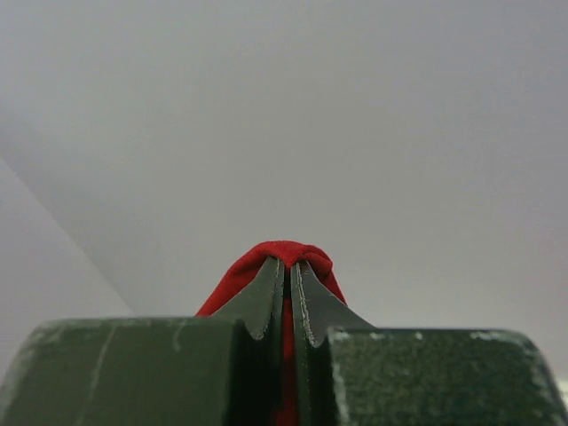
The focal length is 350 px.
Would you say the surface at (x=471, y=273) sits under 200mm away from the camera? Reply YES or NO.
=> NO
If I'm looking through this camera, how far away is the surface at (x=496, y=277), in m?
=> 0.498m
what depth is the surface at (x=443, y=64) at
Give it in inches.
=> 14.7in
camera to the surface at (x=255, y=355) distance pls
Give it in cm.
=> 4.6cm
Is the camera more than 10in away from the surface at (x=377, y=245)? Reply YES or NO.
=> YES
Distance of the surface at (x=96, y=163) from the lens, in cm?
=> 65.0cm
